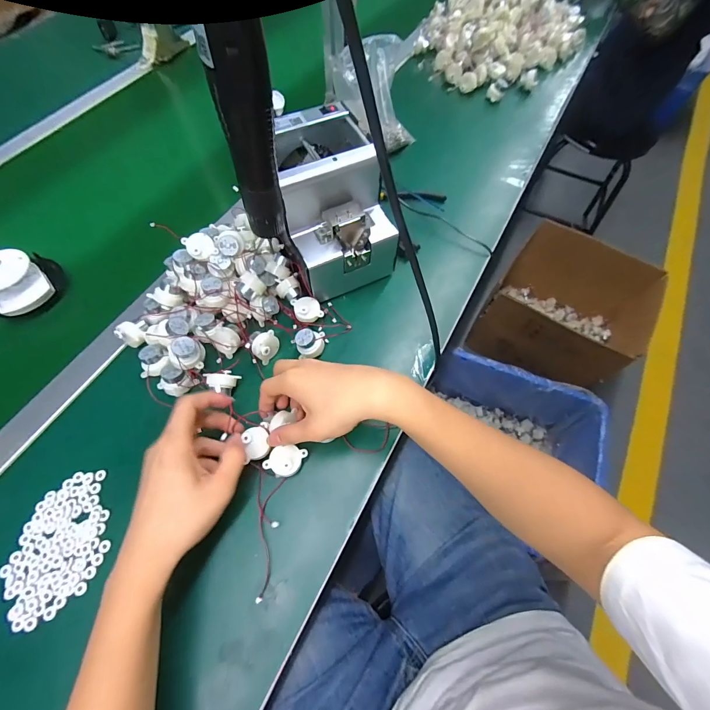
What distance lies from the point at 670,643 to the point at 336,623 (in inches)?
14.95

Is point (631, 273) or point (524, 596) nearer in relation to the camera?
point (524, 596)

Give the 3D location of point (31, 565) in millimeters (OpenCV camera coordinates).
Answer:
(-303, 197, 323)

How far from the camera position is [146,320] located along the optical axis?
16.74 inches

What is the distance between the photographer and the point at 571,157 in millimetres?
1397

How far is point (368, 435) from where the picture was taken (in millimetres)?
391

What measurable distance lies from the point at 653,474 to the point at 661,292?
59.4 cm

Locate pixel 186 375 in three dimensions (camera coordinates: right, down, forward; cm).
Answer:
(-19.4, 2.3, 39.7)

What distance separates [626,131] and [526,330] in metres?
0.694

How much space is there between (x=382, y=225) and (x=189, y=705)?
1.656 ft

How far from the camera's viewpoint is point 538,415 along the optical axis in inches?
38.74

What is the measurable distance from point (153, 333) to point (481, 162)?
75.1 centimetres

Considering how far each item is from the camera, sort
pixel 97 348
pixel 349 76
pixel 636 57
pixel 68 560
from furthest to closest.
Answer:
pixel 636 57 > pixel 349 76 > pixel 97 348 > pixel 68 560

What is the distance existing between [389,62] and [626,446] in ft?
4.219

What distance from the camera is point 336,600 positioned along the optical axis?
0.503 meters

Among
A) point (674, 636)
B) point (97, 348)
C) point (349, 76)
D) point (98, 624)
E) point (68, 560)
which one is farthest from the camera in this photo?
point (349, 76)

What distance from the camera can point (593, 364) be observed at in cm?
91.3

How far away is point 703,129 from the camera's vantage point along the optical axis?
6.091ft

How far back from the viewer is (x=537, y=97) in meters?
0.725

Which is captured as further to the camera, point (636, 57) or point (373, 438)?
point (636, 57)

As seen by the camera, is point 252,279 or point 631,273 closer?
point 252,279

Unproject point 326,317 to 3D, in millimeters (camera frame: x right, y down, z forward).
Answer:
(-38, -49, 452)

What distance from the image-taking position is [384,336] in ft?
1.541
